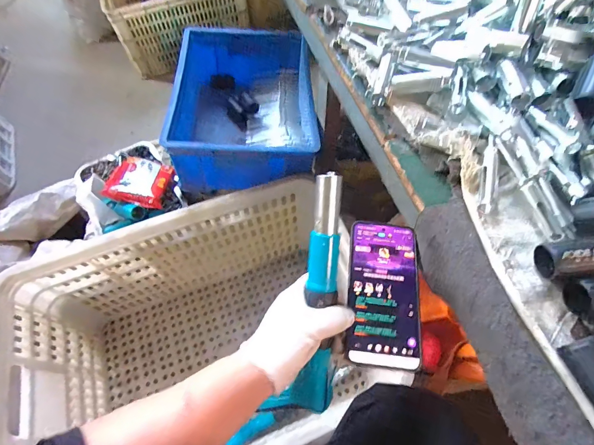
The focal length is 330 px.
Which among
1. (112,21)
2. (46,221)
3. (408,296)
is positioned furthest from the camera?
(112,21)

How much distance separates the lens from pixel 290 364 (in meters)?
0.307

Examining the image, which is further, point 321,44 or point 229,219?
point 229,219

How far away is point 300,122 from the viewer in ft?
2.688

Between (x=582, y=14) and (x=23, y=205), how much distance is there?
1135 millimetres

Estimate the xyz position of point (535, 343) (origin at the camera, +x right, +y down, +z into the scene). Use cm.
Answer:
(20.3, 10.3, 28.4)

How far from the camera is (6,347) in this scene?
22.40 inches

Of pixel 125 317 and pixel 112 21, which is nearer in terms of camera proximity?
pixel 125 317

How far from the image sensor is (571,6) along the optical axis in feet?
1.323

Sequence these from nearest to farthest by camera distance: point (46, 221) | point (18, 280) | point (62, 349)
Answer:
point (18, 280), point (62, 349), point (46, 221)

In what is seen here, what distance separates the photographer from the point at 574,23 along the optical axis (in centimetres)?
40.6

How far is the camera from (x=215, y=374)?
30.6 centimetres

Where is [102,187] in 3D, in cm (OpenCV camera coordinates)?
(-40.5, -7.3, 69.3)

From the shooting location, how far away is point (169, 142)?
0.641m

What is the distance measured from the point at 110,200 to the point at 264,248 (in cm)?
39.6

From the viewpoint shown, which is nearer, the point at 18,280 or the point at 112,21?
the point at 18,280

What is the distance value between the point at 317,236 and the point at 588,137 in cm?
30.7

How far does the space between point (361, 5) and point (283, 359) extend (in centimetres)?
55.7

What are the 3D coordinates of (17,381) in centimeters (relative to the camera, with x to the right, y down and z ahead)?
(-48.7, 27.8, 58.1)

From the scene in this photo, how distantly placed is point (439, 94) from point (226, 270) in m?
0.713

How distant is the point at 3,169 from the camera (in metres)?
1.138

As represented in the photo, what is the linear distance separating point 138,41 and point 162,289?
3.296 ft

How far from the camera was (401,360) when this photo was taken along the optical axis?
334 millimetres
